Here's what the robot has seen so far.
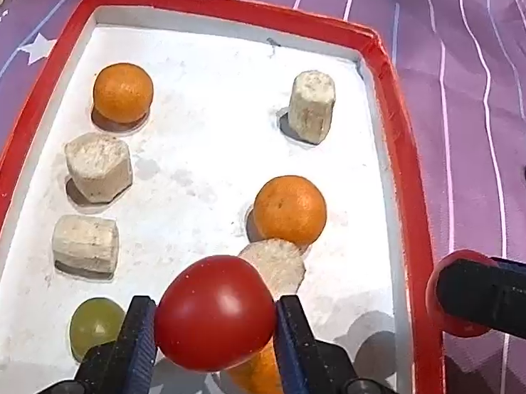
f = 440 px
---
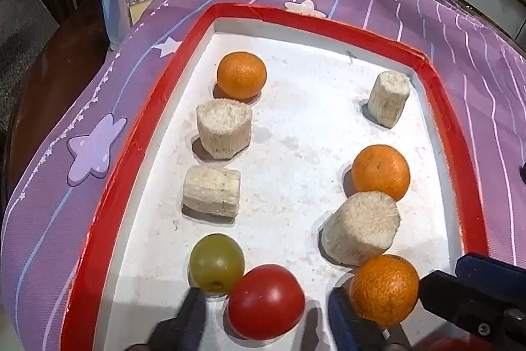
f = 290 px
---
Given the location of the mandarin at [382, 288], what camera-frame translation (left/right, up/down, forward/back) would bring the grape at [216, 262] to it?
7.1 cm to the right / 1.1 cm down / 0.7 cm back
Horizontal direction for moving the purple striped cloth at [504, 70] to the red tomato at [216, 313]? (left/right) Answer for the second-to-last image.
left
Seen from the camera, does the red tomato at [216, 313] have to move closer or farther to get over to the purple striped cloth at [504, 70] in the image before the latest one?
farther
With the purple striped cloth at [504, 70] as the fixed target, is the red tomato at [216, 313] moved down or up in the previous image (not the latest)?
up
